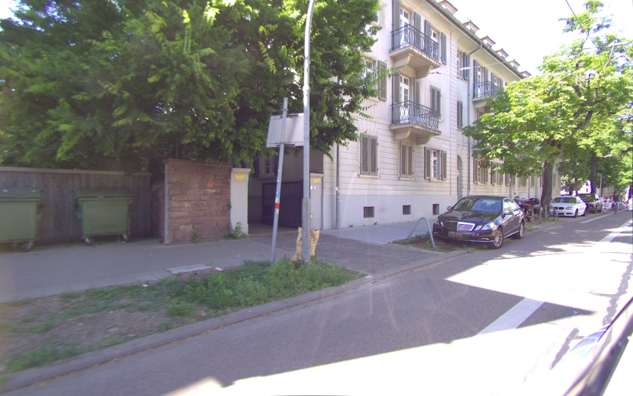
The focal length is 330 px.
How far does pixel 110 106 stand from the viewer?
7.59 meters

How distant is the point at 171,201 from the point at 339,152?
631 cm

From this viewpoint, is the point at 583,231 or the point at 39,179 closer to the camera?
the point at 39,179

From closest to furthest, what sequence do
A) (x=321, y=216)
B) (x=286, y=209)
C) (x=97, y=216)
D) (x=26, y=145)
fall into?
(x=26, y=145) < (x=97, y=216) < (x=321, y=216) < (x=286, y=209)

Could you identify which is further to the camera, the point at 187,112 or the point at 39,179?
the point at 39,179

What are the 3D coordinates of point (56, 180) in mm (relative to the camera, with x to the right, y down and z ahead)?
(-6836, -362, 8739)

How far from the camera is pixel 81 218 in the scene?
8447 millimetres

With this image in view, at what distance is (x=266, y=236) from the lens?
404 inches

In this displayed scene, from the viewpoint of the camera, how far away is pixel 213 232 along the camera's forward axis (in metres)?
9.27

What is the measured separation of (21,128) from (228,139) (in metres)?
4.15

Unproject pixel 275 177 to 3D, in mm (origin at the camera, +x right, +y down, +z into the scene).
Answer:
(-1614, -731, 14472)

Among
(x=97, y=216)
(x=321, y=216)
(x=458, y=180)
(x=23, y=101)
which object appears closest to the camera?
(x=23, y=101)

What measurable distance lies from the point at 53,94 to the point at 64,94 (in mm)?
267

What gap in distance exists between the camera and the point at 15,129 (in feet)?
21.2

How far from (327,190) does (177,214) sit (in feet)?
18.4

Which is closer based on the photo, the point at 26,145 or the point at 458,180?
the point at 26,145

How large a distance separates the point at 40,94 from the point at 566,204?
26.6 m

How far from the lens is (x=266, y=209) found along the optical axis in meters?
15.3

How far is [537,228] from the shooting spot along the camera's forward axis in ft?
45.5

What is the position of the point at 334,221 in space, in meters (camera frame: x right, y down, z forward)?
(0.87, 1.03, 12.57)

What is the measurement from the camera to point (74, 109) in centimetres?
729

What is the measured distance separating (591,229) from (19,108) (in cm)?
1937

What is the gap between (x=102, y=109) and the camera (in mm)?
7105
